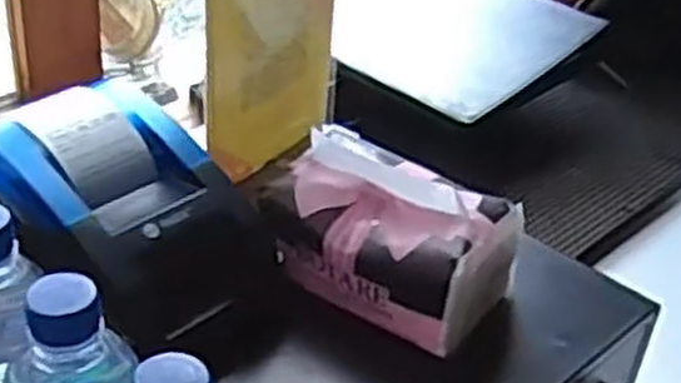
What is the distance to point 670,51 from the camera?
3.570 ft

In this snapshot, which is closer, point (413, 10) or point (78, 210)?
point (78, 210)

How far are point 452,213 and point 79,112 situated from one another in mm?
231

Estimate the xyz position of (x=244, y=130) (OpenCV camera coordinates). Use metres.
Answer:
(-0.068, -0.043, 0.699)

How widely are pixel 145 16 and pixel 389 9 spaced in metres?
0.307

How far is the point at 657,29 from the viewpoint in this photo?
1.083 meters

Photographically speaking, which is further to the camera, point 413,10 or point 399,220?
point 413,10

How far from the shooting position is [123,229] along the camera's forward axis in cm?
53.5

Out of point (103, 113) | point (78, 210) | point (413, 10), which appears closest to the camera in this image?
point (78, 210)

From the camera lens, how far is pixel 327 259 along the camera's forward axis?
590 millimetres

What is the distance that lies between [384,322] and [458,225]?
7.3cm

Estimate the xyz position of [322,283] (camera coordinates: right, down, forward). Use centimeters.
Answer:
(-1.1, 5.7, 60.6)

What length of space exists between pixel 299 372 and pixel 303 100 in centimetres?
24.6

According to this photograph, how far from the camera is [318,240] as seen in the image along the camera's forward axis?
591 mm

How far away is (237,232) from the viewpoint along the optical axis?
57.3cm

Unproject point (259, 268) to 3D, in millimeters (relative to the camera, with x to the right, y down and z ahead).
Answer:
(-48, 46, 584)

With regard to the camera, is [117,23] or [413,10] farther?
[413,10]

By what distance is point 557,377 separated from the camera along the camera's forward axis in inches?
22.90

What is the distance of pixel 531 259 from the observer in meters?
0.663

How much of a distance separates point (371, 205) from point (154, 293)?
14.2 centimetres

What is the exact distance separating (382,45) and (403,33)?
0.034 metres

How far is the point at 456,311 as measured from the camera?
56.2 centimetres

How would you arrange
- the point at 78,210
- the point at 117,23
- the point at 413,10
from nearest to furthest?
1. the point at 78,210
2. the point at 117,23
3. the point at 413,10
